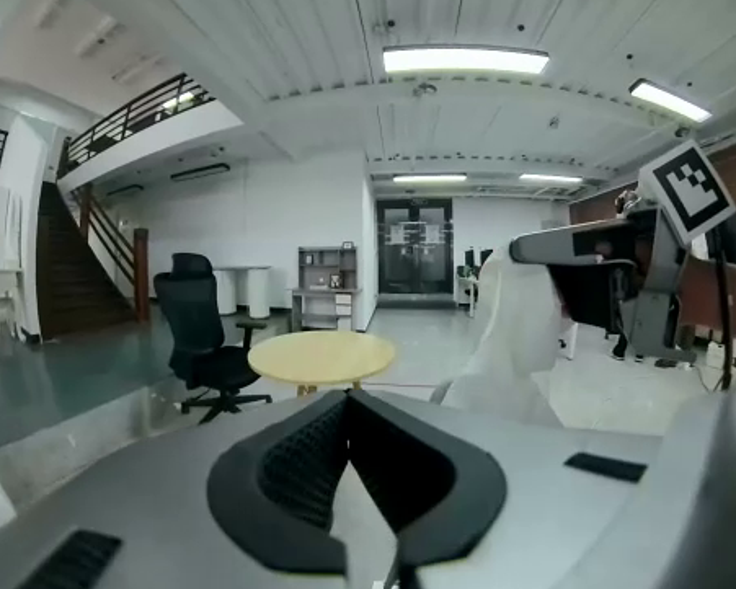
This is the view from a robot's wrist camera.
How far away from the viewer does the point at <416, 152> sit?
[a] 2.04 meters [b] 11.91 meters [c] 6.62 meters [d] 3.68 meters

d

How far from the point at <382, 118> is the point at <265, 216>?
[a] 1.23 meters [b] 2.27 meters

b

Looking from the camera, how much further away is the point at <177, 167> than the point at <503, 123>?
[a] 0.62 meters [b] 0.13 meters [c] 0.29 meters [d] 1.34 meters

a

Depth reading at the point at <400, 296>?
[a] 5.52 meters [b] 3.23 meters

a

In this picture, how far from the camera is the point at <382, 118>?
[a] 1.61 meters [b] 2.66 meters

b

